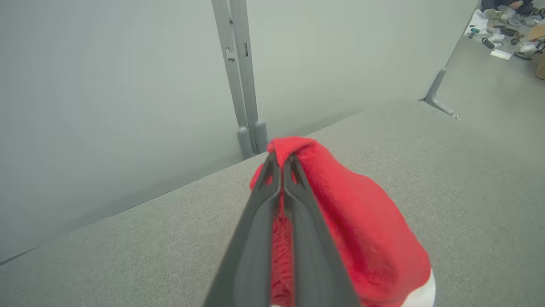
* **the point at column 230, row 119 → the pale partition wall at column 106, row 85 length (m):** 0.319
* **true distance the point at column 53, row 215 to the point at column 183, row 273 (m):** 0.574
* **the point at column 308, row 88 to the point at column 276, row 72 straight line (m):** 0.149
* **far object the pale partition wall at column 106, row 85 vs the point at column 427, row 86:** point at column 427, row 86
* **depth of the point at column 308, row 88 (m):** 0.724
